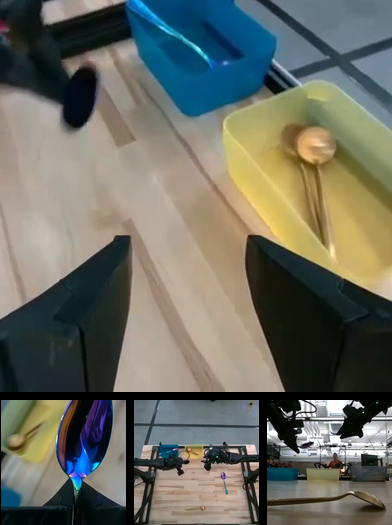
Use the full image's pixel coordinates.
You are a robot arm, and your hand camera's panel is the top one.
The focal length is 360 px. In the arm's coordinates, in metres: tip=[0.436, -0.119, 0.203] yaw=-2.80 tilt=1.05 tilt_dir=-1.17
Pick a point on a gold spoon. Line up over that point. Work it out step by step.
Gold spoon: at (317, 146)
Spot straight below the gripper: (205, 386)
Error right in the image ≈ 0.130 m
Error up in the image ≈ 0.210 m
Image right, in the arm's axes = (cos(yaw), sin(yaw)) = (cos(-2.80), sin(-2.80)) = (-0.942, -0.335)
Image up, in the arm's axes = (-sin(yaw), cos(yaw)) = (0.335, -0.942)
Move = error right * image right + error up * image up = 0.130 * (-0.942, -0.335) + 0.210 * (0.335, -0.942) = (-0.052, -0.241) m
Goal = tip + move = (0.436, -0.119) + (-0.052, -0.241) = (0.384, -0.360) m
Distance to move = sqrt((-0.052)^2 + (-0.241)^2) = 0.247 m
Lined up already (within 0.02 m)? 0.247 >= 0.02, so no
